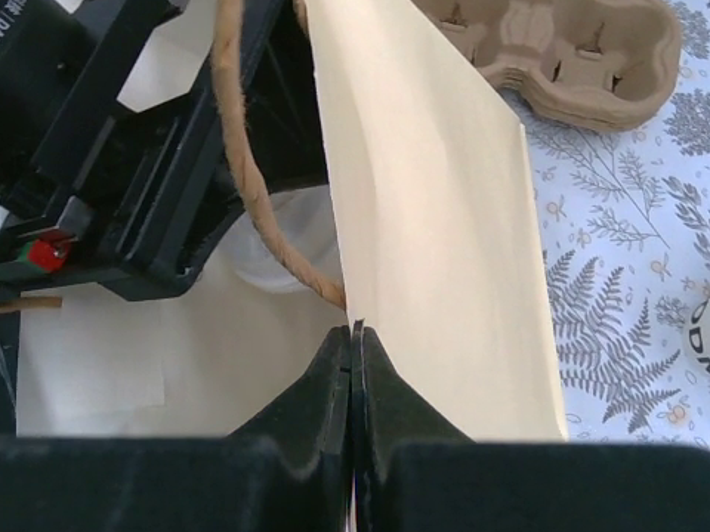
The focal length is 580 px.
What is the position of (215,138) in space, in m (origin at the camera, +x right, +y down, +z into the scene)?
(-0.033, -0.031, 0.139)

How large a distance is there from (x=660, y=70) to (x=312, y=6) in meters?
0.339

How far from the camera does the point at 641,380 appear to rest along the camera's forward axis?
414 mm

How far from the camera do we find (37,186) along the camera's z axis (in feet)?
0.432

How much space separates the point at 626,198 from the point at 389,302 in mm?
361

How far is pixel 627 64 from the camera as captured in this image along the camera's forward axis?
0.435 meters

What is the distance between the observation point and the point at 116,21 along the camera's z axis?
14.9 centimetres

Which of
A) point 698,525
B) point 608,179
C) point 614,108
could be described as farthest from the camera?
point 608,179

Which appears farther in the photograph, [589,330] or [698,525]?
[589,330]

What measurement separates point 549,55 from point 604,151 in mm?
90

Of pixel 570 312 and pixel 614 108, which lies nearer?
pixel 614 108

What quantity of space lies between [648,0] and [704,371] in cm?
26.7

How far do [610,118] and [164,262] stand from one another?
0.365 meters

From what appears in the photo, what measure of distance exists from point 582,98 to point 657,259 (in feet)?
0.452

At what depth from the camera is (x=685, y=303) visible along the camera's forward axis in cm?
42.7

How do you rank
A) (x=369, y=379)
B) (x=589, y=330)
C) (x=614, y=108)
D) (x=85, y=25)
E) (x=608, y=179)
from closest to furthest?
1. (x=369, y=379)
2. (x=85, y=25)
3. (x=614, y=108)
4. (x=589, y=330)
5. (x=608, y=179)

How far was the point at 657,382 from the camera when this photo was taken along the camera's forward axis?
41.4cm

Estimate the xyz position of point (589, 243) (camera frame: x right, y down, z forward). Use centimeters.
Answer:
(17.8, -1.7, 43.9)

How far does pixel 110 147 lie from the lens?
0.151 meters

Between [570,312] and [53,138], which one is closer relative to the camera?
[53,138]

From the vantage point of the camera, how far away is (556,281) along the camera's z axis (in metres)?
0.433

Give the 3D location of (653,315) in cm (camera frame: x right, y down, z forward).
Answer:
(22.0, 3.7, 42.5)

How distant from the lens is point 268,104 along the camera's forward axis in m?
0.175
